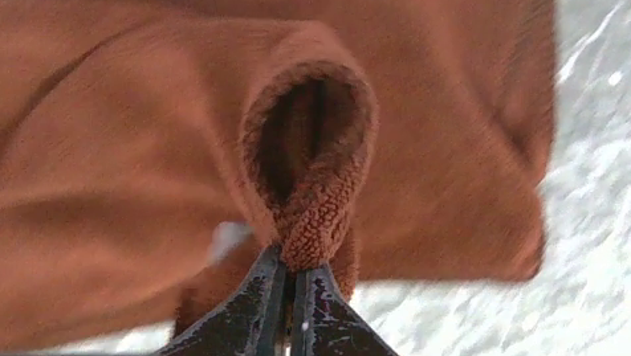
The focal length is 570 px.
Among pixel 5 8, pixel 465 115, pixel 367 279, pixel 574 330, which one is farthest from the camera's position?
pixel 574 330

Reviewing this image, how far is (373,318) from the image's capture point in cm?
27.2

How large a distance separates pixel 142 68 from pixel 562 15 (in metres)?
0.156

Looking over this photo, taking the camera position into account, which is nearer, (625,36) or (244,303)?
(244,303)

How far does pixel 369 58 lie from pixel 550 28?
2.88 inches

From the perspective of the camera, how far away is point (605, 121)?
9.66 inches

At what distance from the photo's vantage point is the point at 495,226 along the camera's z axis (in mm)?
240

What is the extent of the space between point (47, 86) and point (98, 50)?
22 millimetres

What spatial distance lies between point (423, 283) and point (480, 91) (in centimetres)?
9.7

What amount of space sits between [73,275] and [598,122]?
22.5 cm

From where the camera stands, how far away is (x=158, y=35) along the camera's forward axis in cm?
18.3

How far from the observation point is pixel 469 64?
0.212m

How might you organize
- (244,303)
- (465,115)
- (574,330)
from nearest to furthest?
1. (244,303)
2. (465,115)
3. (574,330)

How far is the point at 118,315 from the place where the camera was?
0.237m

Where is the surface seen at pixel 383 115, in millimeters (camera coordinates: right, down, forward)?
(26, -23, 214)

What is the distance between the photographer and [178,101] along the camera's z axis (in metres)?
0.192

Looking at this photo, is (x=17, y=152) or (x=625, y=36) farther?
(x=625, y=36)

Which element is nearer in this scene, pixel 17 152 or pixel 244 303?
pixel 244 303

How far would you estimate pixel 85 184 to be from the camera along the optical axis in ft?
0.663

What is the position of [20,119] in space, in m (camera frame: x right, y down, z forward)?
(-0.098, -0.019, 0.191)

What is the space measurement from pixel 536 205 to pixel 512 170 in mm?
21

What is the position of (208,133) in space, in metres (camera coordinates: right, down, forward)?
(-0.037, -0.015, 0.199)

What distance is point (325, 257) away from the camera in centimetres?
13.8
